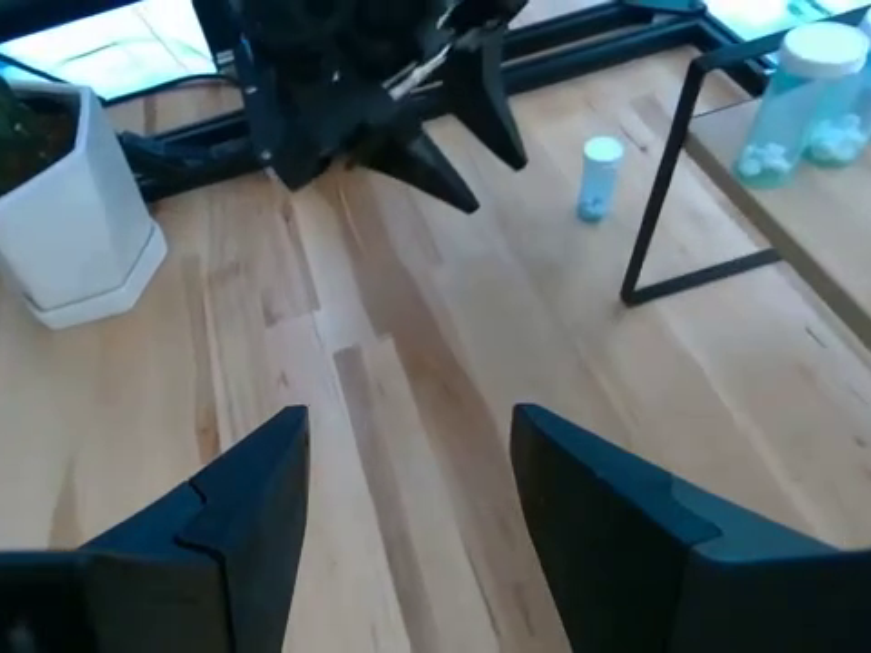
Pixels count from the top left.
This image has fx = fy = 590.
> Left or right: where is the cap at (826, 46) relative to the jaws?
right
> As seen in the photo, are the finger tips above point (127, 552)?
yes
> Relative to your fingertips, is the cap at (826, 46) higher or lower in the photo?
higher
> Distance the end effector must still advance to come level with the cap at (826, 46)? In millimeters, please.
141 millimeters
